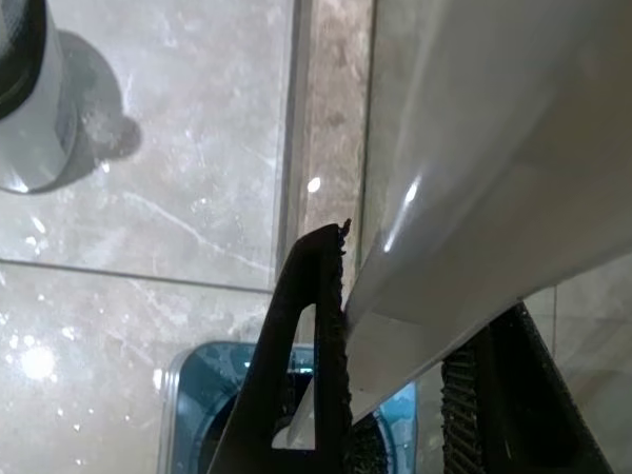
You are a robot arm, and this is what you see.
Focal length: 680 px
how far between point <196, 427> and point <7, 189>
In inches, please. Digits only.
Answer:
9.8
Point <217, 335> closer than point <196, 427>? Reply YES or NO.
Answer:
NO
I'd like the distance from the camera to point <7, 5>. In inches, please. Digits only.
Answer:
10.0
